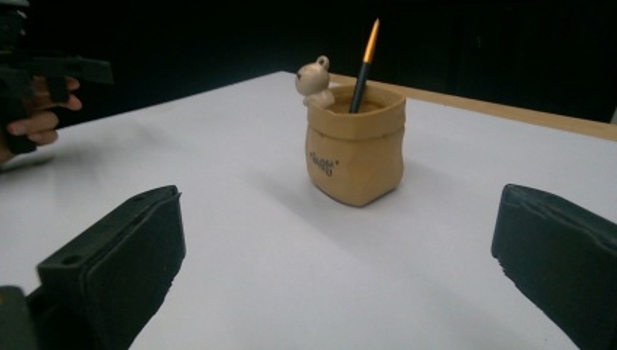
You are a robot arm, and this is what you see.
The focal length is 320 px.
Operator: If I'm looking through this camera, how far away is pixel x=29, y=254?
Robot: Estimated at 24.0 cm.
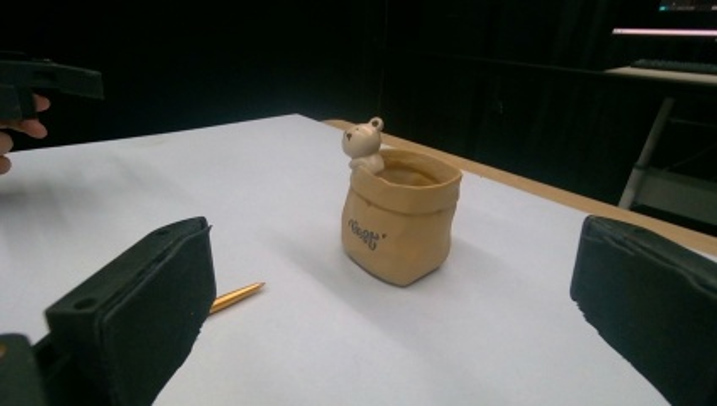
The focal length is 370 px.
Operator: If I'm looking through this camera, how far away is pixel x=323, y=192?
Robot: Estimated at 40.0 cm.
